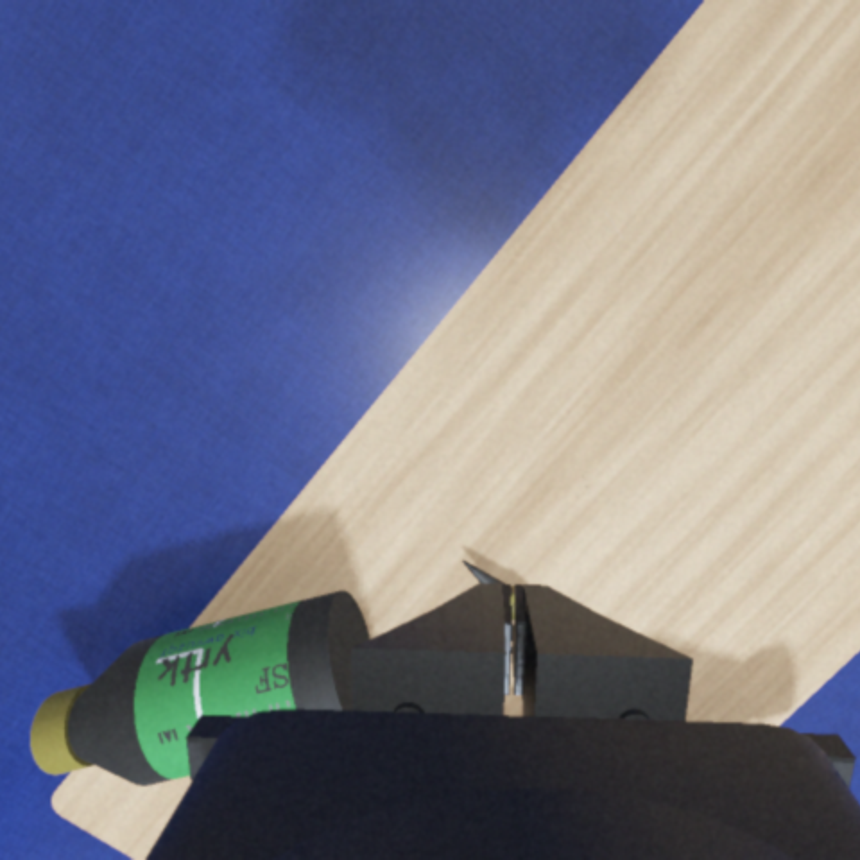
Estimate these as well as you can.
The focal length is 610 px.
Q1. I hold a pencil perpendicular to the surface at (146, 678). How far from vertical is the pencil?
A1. 54°

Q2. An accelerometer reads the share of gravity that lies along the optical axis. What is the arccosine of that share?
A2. 14°

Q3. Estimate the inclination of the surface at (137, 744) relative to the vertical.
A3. 82°

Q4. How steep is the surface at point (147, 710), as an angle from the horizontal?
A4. 30°

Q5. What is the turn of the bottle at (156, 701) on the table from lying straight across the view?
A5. 16°

